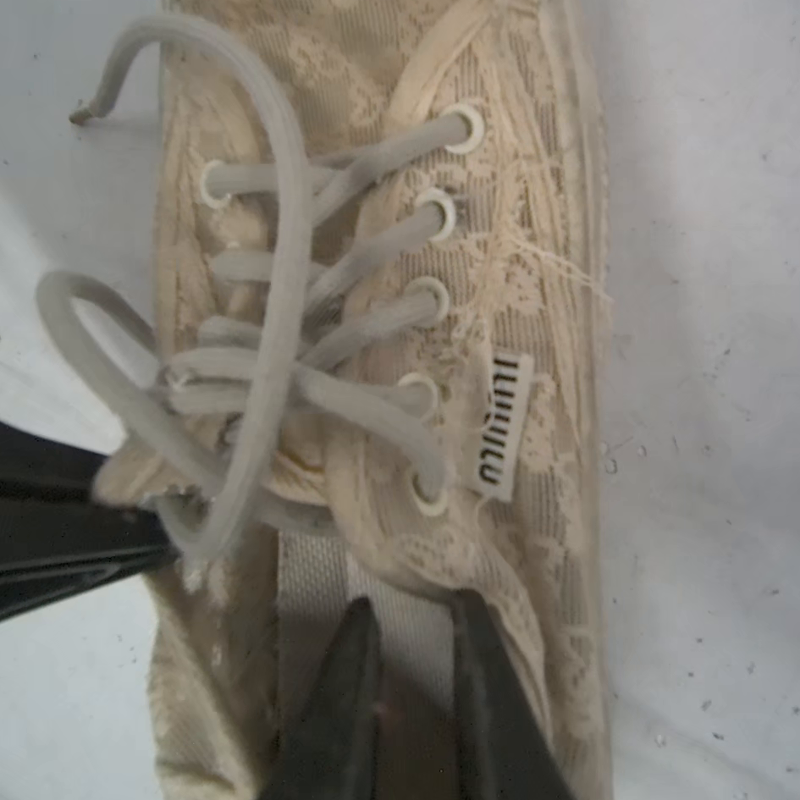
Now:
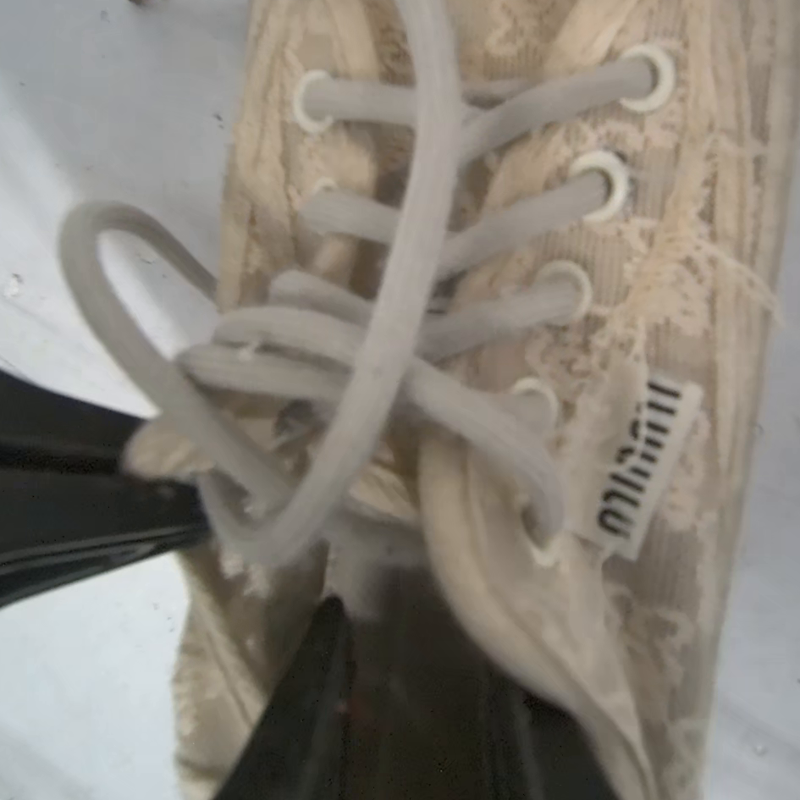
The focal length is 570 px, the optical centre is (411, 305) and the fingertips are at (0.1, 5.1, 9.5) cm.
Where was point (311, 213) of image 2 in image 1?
[222, 270]
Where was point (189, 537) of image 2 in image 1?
[152, 559]
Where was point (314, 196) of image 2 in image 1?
[223, 257]
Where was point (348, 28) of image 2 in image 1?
[233, 125]
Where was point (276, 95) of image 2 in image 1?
[186, 184]
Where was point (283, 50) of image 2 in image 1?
[187, 149]
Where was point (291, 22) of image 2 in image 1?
[190, 127]
